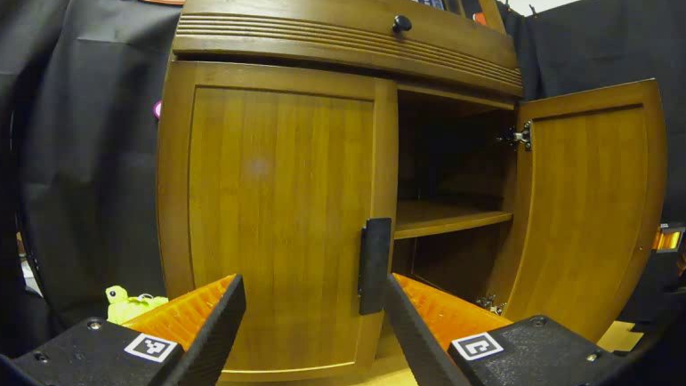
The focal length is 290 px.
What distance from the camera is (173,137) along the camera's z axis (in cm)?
23.8

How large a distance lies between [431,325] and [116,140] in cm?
67.2

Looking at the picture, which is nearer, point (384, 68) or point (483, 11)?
point (384, 68)

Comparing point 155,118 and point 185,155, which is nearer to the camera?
point 185,155

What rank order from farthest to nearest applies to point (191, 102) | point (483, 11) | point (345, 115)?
point (483, 11), point (345, 115), point (191, 102)

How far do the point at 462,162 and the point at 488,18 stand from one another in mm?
352

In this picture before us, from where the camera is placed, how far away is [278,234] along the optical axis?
0.295 metres

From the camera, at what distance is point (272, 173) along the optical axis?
28.4 cm

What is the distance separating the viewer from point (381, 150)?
324mm

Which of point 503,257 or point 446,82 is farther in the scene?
point 503,257

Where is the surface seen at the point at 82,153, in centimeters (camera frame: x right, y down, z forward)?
(-53.8, -6.6, 40.1)

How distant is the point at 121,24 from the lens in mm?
390

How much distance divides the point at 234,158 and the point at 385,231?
0.180 metres

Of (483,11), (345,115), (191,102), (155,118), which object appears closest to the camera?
(191,102)

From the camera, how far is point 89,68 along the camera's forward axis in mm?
363

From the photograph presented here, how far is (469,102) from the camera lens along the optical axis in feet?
1.285

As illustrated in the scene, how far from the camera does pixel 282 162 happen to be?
0.940 ft

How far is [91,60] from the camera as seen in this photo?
0.360 m

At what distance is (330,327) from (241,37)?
40.8 centimetres

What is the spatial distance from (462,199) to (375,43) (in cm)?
41.9

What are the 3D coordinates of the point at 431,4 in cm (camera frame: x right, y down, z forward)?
(23.8, -50.7, 52.9)

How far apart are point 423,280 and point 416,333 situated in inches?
27.48

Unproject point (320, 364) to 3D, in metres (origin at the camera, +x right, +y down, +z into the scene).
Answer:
(-0.023, 0.288, 0.345)
